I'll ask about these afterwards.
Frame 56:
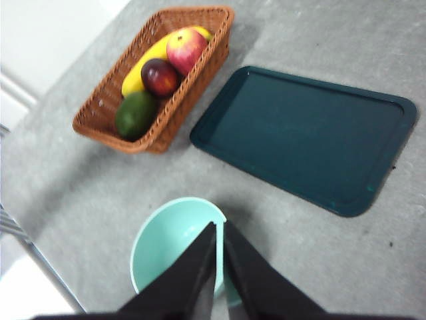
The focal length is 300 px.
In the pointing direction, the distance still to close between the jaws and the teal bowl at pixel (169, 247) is 0.20 m.
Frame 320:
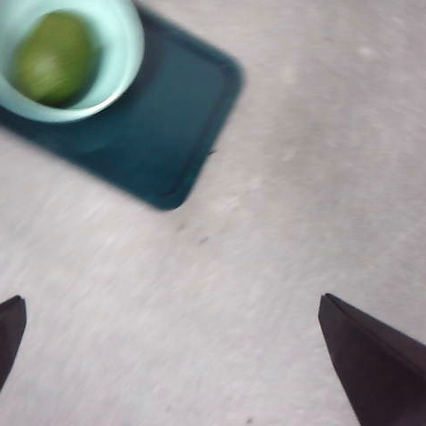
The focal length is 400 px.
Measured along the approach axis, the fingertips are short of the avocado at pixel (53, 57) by 0.23 m.
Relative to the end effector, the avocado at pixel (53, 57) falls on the left.
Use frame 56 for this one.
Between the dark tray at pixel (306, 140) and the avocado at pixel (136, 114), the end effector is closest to the dark tray.
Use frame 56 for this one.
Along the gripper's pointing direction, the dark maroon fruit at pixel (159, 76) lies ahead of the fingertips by 0.39 m.
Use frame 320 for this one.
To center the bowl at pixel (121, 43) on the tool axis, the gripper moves 0.04 m left and 0.08 m up.
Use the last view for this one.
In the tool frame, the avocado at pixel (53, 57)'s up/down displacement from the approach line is 0.07 m up.
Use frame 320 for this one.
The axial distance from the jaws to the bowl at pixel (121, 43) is 0.25 m.
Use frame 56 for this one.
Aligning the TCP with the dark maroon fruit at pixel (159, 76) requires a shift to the left.
